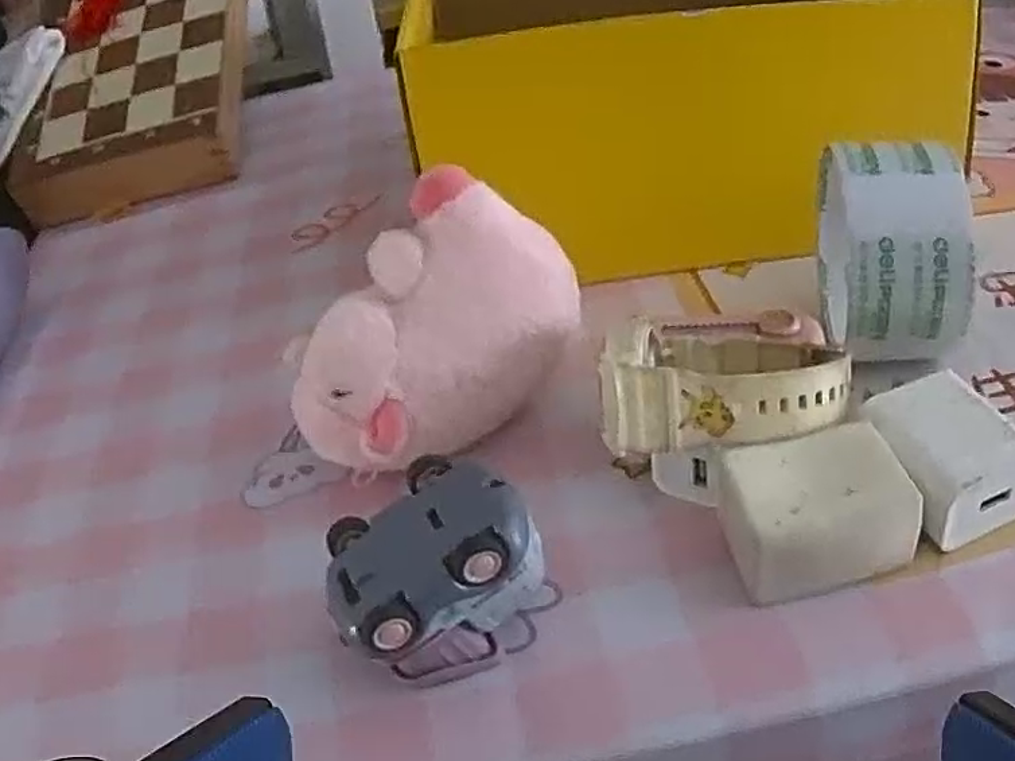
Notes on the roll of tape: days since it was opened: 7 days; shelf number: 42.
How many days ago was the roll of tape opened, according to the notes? The roll of tape was opened 7 days ago.
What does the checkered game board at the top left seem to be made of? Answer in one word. Wood
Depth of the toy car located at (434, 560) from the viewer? 25.7 centimetres from the camera.
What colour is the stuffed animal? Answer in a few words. Light pink
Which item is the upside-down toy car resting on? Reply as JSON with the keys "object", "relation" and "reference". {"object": "toy car", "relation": "on", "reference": "checked tablecloth"}
